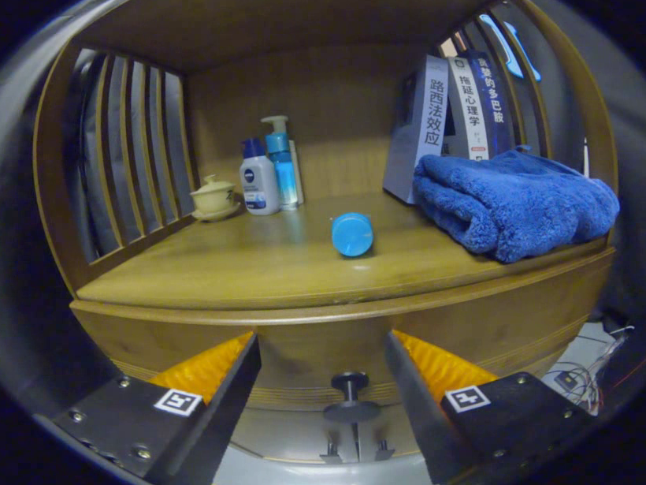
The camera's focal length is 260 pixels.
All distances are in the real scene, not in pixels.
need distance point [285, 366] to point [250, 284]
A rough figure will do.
Around 0.07 meters.
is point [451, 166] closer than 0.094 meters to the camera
Nope
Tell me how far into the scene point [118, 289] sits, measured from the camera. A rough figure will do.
Point [118, 289] sits about 0.18 meters away.
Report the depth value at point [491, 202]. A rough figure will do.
Somewhere near 0.14 meters.
